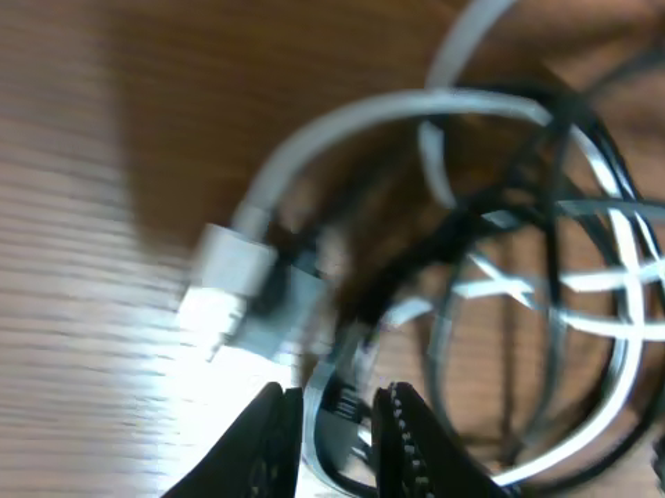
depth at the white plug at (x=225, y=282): 11.1 cm
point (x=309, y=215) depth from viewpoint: 11.2 cm
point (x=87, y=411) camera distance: 11.9 cm
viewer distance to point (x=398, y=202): 11.6 cm
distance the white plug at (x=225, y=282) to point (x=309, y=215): 2.7 cm
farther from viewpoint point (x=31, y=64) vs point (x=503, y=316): point (x=503, y=316)
